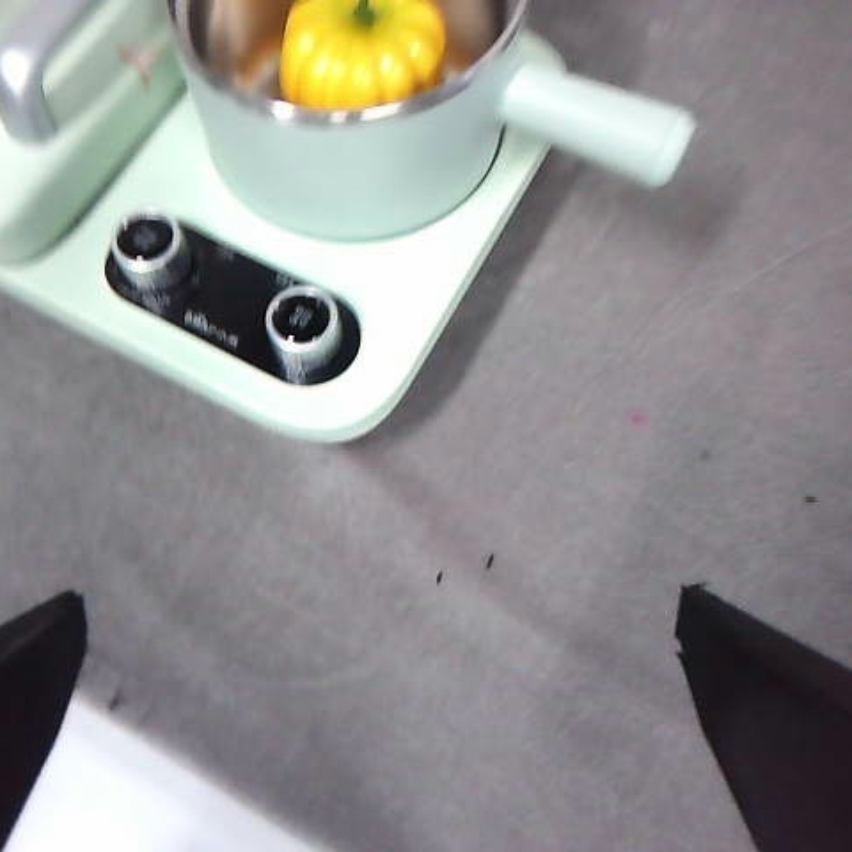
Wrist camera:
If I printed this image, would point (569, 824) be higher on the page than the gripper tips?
no

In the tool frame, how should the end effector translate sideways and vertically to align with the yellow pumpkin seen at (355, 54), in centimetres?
1.1 to the left, 9.7 up

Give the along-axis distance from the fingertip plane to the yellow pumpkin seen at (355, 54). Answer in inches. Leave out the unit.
11.8

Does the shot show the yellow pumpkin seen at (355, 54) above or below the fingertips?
above

